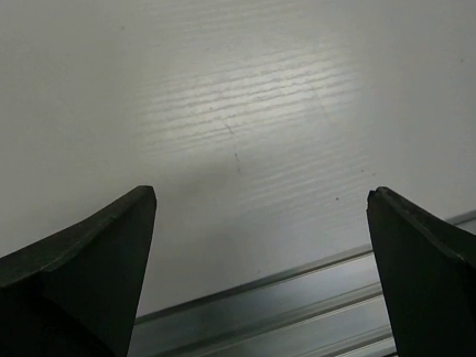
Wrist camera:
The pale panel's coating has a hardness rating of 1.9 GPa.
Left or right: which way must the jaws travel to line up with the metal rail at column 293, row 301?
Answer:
right
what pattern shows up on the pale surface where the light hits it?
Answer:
wavy wood-grain lines
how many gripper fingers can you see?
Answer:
two
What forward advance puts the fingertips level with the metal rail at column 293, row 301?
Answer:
0.6 inches
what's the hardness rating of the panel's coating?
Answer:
1.9 GPa
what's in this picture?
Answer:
Two dark gripper fingers over a pale, scuffed wood-grain surface, with a grooved grey metal rail along its lower edge.
